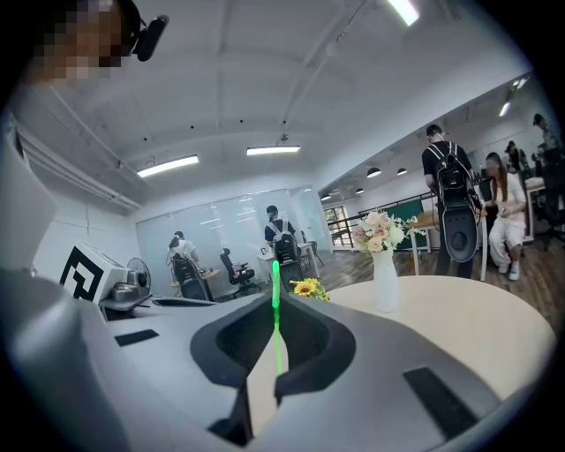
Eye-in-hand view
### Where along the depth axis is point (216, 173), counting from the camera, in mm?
3133

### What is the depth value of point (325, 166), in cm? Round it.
344

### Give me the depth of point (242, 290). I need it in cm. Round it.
284

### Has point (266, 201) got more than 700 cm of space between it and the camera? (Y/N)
N.

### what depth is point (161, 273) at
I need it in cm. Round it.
239

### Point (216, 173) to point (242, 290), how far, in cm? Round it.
297

